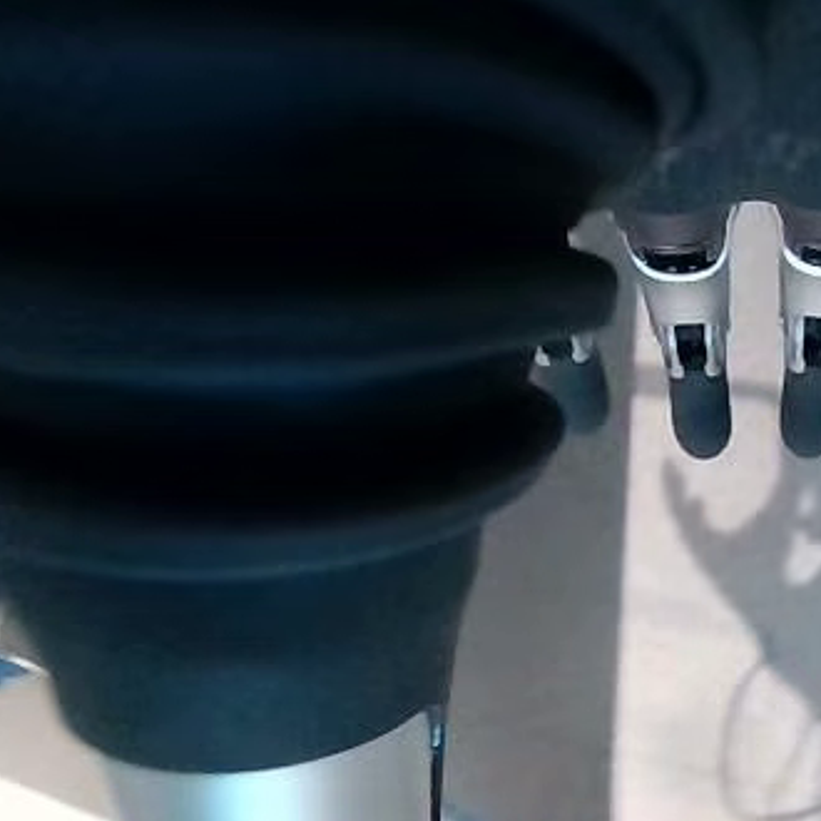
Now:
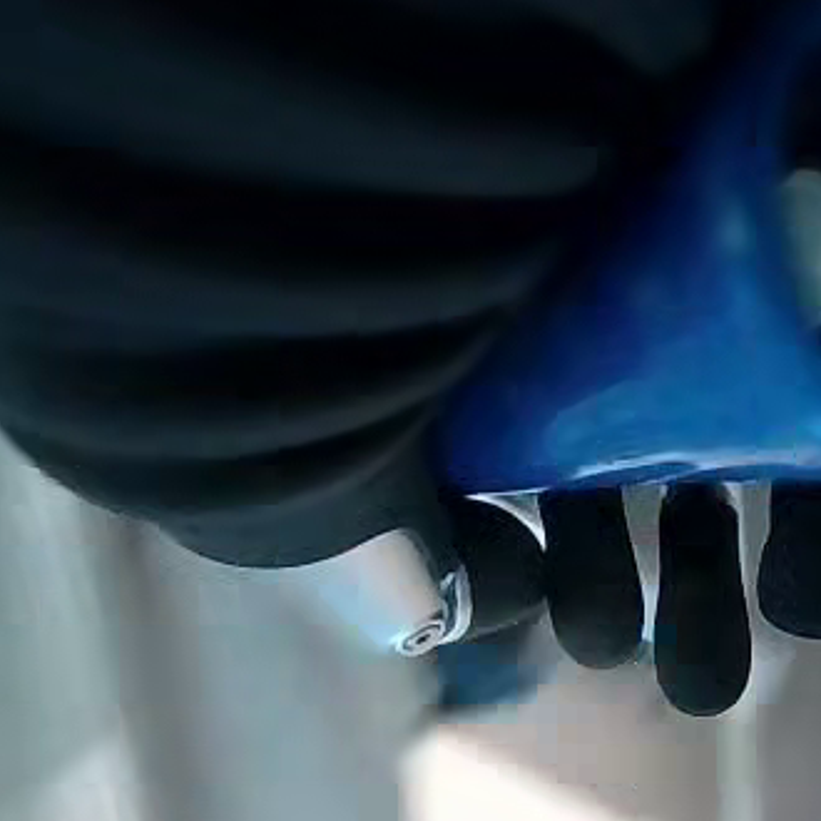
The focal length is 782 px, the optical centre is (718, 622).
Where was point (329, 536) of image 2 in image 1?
on the gripper
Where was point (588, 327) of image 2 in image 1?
moved
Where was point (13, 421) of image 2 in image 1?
on the gripper
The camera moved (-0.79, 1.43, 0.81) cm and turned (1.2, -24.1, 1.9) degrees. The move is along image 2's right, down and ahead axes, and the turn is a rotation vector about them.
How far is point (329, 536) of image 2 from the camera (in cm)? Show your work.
In image 1: it moves with the camera, so can't triangulate
Estimated depth ≈ 9.0 cm
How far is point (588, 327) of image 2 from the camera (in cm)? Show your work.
In image 1: it moved, so can't triangulate
Estimated depth ≈ 6.6 cm
